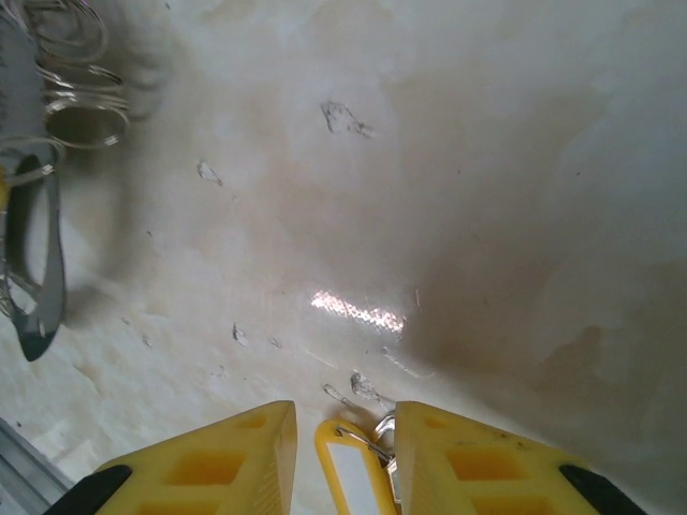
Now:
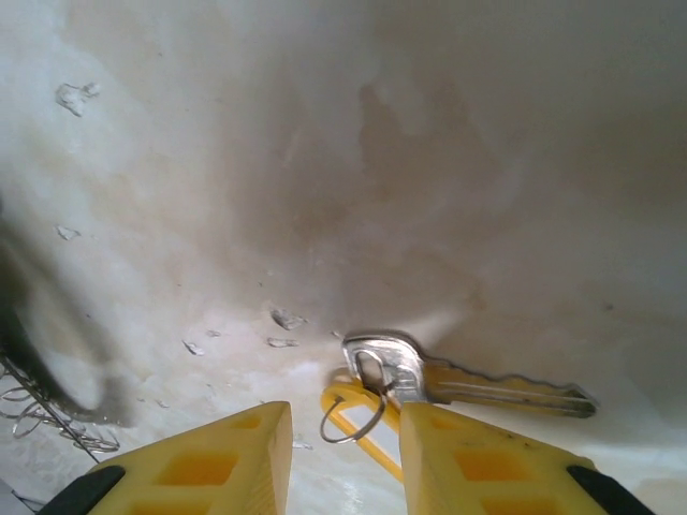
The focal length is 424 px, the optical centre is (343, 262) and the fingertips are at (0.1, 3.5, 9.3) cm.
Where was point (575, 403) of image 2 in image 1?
out of view
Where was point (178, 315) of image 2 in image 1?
[252, 305]
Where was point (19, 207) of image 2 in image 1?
[178, 119]
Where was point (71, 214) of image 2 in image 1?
[231, 167]
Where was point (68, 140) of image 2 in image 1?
[298, 131]
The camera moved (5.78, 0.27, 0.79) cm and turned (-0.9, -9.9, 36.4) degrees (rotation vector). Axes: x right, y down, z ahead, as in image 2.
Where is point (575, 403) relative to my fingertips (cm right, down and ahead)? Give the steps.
Match in image 1: out of view, so can't triangulate
Depth ~ 8.2 cm
Right of the camera = (x - centre x) * depth / focal length = (575 - 343) * 8.2 / 424 = 4.5 cm
Down from the camera = (y - centre y) * depth / focal length = (403 - 262) * 8.2 / 424 = 2.7 cm
Offset = (right, down, depth) - fingertips = (4.5, 2.7, 8.2) - (0.1, 3.5, 9.3) = (4.4, -0.8, -1.1) cm
Between the fingers? maybe
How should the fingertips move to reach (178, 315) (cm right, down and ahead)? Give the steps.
Match in image 1: (252, 305)
Lens distortion: small
Corrected for the turn = (252, 305) rotated by (0.9, 9.9, -36.4) degrees = (362, 321)
Shift in x = 362 - 178 = 184 px
Pixels from centre = 362 - 343 = 19 px
Depth = (focal length * move right - pixels from centre * move ahead) / shift = (424 * 5.78 - 19 * 0.79) / 184 = (2450.72 - 15.01) / 184 = 2435.71 / 184 = 13.2 cm
Right of the camera = (x - centre x) * depth / focal length = (178 - 343) * 13.2 / 424 = -5.1 cm
Down from the camera = (y - centre y) * depth / focal length = (315 - 262) * 13.2 / 424 = 1.6 cm
Offset = (right, down, depth) - fingertips = (-5.1, 1.6, 13.2) - (0.1, 3.5, 9.3) = (-5.2, -1.9, 3.9) cm
Between the fingers? no
